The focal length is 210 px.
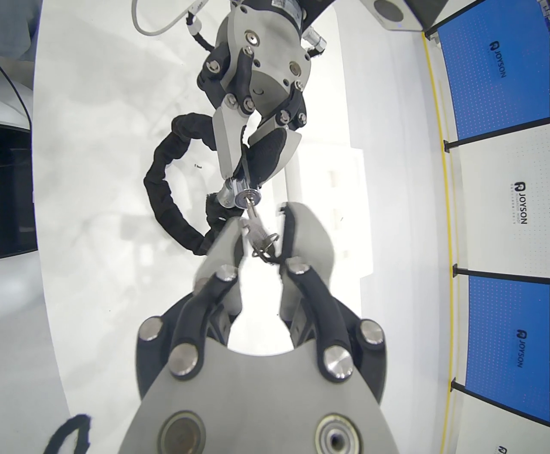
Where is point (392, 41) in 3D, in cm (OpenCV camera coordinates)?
(117.0, -163.9, 176.8)

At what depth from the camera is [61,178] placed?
10.15 inches

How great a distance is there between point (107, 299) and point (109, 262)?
51 millimetres

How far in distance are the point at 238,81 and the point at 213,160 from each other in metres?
0.236

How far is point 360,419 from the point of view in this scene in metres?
0.046

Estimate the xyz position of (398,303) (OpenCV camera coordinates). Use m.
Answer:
(1.103, 0.716, 1.657)

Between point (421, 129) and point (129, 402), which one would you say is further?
point (421, 129)

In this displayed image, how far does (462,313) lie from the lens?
2299mm

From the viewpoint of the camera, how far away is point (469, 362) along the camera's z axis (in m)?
2.191

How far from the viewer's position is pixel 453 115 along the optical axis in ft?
7.052

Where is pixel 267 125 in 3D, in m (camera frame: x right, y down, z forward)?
(-0.001, -0.073, 0.161)

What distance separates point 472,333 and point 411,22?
3479mm

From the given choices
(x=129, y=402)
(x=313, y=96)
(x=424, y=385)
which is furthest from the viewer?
(x=424, y=385)

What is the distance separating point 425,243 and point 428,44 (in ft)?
7.735

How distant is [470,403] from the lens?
2138 mm

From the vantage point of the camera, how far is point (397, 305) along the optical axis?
1.644 metres

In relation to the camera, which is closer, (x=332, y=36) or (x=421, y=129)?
(x=332, y=36)

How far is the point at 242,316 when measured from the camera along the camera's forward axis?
1.237ft

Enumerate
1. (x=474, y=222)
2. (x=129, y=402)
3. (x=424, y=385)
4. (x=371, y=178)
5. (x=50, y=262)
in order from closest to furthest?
(x=50, y=262), (x=129, y=402), (x=371, y=178), (x=424, y=385), (x=474, y=222)

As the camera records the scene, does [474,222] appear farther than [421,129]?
Yes

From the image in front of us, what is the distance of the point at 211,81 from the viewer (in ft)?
0.447

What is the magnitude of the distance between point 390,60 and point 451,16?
122.2 cm

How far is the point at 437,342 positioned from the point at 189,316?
2971mm
